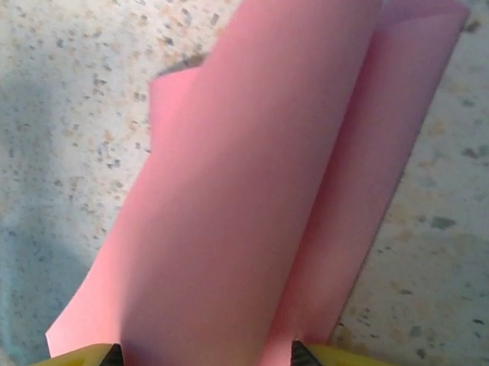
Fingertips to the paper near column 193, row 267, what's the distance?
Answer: around 0.9 in
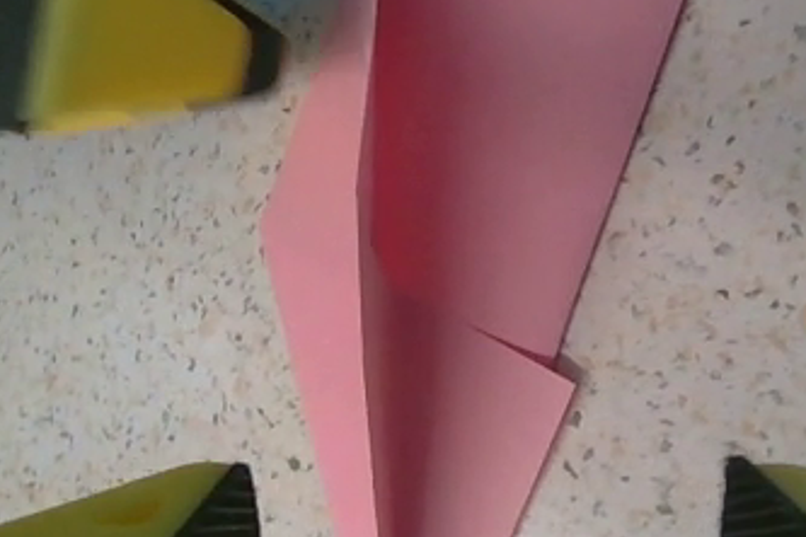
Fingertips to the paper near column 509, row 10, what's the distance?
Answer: around 5.5 in
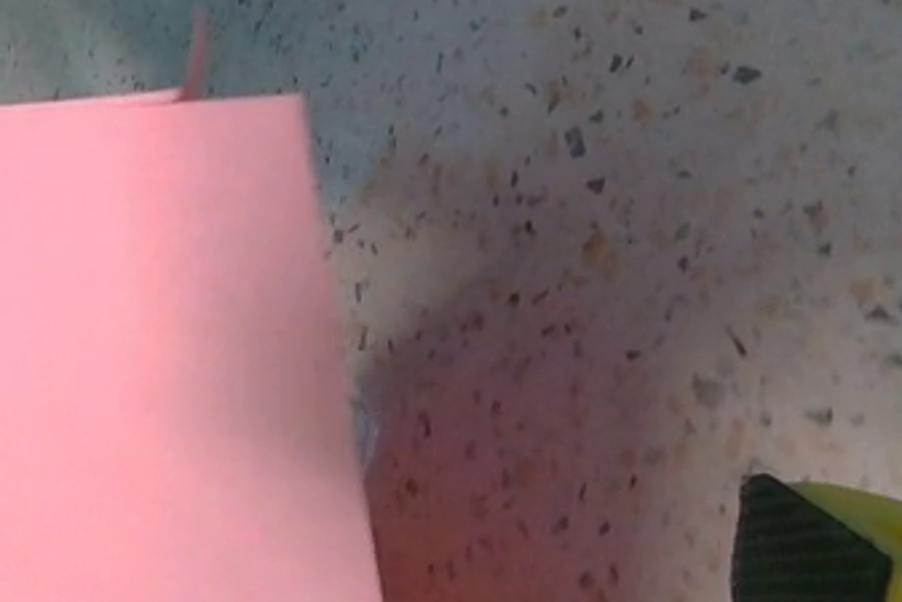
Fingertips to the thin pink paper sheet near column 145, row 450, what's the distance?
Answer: around 1.5 in
